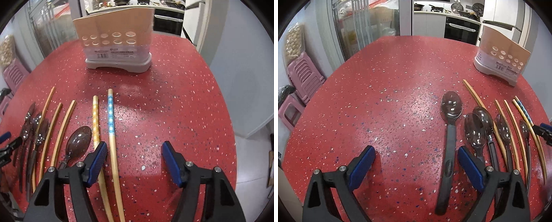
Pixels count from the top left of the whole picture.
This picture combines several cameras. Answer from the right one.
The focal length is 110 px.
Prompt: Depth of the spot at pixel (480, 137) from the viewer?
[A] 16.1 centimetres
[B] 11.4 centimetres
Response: [B]

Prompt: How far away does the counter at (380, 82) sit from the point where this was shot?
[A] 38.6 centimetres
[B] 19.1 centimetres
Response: [B]

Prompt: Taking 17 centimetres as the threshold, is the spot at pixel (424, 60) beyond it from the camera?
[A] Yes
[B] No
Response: [A]

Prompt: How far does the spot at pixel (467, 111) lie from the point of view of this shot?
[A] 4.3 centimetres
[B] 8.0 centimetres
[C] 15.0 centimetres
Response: [C]

